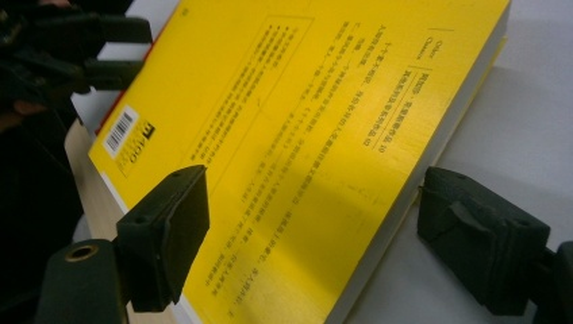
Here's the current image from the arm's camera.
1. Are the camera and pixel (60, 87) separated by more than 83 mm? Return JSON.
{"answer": true}
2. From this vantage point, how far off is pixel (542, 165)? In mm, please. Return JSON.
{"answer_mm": 90}
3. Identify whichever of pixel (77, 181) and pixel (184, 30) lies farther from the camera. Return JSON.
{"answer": "pixel (77, 181)"}
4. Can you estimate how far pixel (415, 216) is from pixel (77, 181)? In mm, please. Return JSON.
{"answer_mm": 366}
